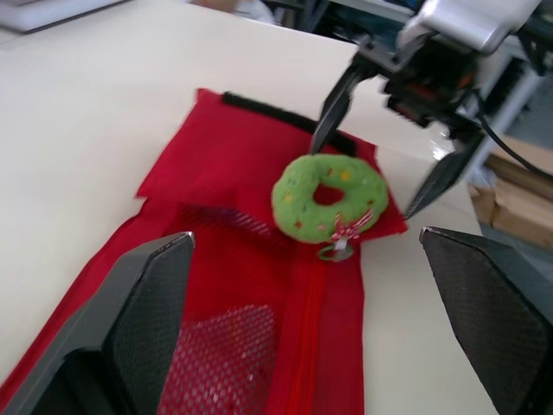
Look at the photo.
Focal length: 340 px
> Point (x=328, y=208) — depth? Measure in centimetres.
20.6 cm
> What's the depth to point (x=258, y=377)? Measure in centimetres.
17.3 cm
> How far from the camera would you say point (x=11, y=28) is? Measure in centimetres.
42.8 cm
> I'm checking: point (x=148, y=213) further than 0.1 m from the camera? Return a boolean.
True
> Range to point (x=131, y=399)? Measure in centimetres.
6.2 cm
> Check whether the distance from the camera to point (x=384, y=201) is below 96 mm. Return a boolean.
False
